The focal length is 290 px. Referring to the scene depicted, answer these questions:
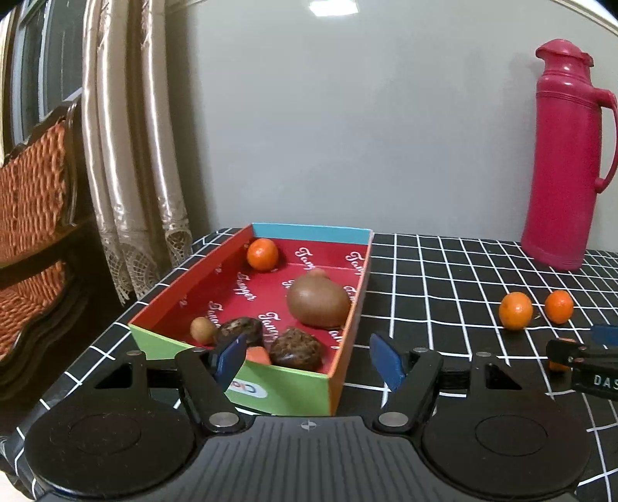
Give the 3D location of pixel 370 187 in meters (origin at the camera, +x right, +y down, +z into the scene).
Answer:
(0.113, -0.143, 0.502)

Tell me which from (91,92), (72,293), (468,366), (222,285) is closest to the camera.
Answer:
(468,366)

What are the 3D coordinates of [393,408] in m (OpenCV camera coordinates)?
(0.021, 0.036, 0.064)

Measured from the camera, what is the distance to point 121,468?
0.037 m

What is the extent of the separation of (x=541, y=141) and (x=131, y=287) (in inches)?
32.69

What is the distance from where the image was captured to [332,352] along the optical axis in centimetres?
24.6

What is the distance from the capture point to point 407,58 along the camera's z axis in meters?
0.379

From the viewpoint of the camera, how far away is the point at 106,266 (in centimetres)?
59.5

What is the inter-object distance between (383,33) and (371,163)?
25.0cm

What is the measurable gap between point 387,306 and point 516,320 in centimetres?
14.4

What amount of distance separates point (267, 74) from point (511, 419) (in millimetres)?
581

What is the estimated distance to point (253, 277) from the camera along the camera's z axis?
0.372 meters

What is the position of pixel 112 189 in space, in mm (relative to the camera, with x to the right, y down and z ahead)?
(-381, -149, 454)

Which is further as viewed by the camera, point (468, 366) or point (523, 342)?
point (523, 342)

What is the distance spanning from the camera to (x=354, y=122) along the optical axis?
45.8 cm

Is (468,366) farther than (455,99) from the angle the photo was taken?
No

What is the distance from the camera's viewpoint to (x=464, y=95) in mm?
379

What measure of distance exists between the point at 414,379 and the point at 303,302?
0.184 meters

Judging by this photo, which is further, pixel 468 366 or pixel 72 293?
pixel 72 293

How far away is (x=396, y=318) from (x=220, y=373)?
0.225 meters

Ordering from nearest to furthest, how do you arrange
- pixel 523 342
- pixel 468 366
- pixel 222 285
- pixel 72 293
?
1. pixel 468 366
2. pixel 523 342
3. pixel 222 285
4. pixel 72 293

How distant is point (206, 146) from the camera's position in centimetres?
55.2

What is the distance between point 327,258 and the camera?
0.382 m
